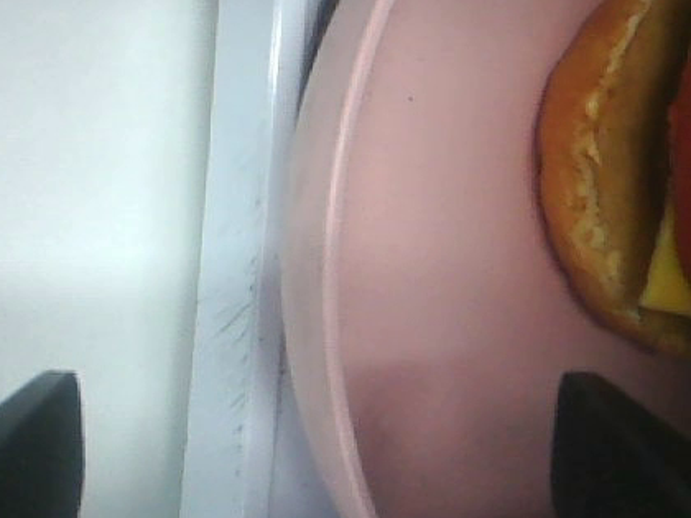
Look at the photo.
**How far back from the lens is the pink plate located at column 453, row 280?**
About 8.1 in

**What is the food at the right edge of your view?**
A bun with fillings, like a burger

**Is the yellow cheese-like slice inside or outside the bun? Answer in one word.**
Inside

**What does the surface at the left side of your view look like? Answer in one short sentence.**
It is a smooth, whitish surface with a raised, scuffed pale strip along it.

